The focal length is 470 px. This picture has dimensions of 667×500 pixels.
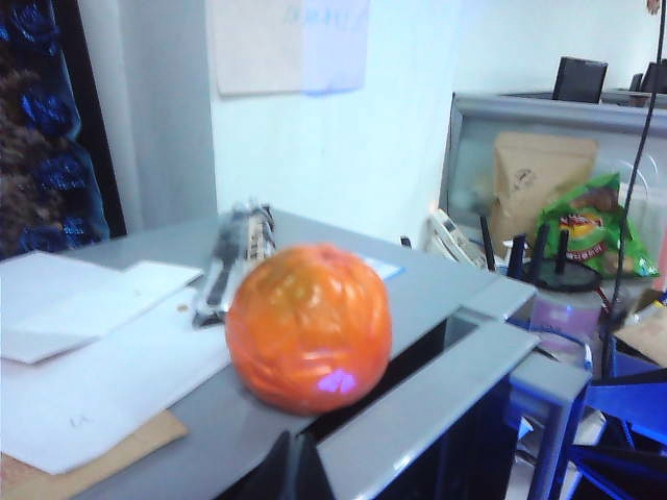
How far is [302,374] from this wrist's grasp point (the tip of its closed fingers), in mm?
100

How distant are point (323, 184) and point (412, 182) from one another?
0.27 m

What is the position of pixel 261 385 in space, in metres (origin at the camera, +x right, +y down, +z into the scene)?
(-0.035, 0.058, 0.204)

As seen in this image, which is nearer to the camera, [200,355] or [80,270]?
[200,355]

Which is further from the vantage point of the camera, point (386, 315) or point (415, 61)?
point (415, 61)

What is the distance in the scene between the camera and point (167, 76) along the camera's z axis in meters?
0.61

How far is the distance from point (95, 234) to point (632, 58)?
101.39 inches

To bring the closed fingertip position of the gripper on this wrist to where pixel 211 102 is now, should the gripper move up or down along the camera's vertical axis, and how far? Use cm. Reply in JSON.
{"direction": "up", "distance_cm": 21.4}

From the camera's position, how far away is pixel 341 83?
2.341 ft

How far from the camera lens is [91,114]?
534 millimetres

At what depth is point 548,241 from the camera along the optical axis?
0.89m

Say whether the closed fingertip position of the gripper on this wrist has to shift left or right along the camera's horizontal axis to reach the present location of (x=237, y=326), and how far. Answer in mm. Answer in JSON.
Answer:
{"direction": "left", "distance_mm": 37}

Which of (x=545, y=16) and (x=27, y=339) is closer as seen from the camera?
(x=27, y=339)

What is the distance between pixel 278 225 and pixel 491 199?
81.4 cm

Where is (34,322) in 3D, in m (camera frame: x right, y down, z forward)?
(-0.184, 0.043, 0.285)

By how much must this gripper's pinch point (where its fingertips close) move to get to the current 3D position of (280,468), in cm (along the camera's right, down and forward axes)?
(-0.1, -0.1, -1.4)

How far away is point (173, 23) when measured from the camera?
571 millimetres

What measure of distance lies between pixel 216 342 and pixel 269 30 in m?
0.45

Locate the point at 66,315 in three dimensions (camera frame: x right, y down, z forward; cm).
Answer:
(-17.1, 4.0, 29.4)

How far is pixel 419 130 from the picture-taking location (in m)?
0.92

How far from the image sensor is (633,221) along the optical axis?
871 millimetres

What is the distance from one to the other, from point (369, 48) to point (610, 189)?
0.49 metres

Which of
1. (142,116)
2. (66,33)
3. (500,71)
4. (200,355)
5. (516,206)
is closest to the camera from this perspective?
(200,355)

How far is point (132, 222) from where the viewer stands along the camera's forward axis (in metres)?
0.73

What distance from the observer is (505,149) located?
104.6 centimetres

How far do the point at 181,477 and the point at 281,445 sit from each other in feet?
0.42

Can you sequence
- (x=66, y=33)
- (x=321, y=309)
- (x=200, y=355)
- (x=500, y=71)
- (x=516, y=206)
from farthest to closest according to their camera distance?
(x=500, y=71), (x=516, y=206), (x=66, y=33), (x=200, y=355), (x=321, y=309)
